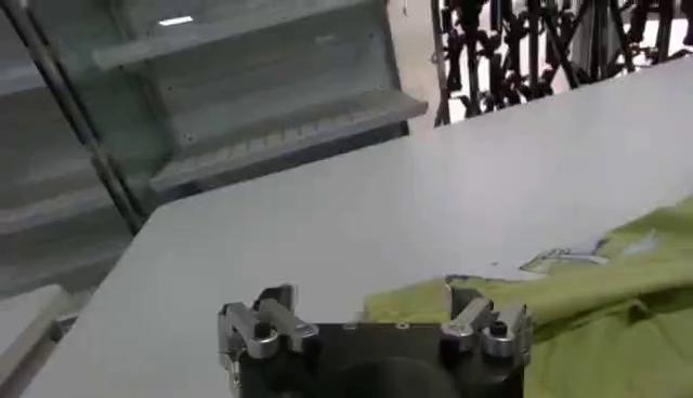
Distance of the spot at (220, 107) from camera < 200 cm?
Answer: yes
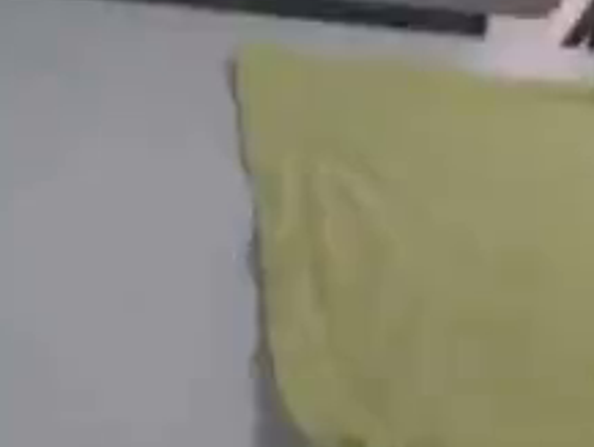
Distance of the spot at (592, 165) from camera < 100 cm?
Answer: yes
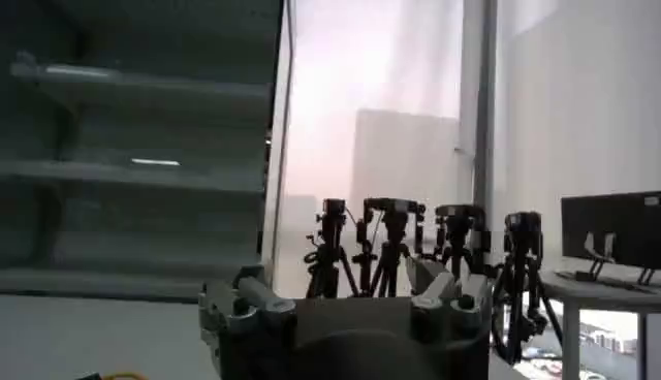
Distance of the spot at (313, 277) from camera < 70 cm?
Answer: no
